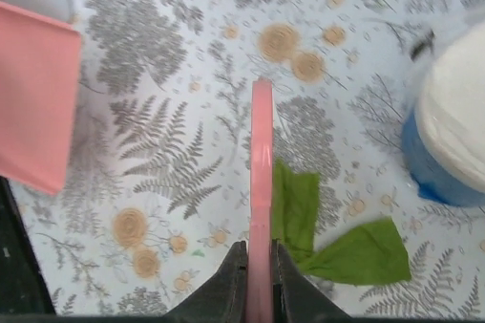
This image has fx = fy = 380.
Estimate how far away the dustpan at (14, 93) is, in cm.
30.8
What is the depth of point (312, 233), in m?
0.340
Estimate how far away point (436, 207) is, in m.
0.321
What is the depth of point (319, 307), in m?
0.083
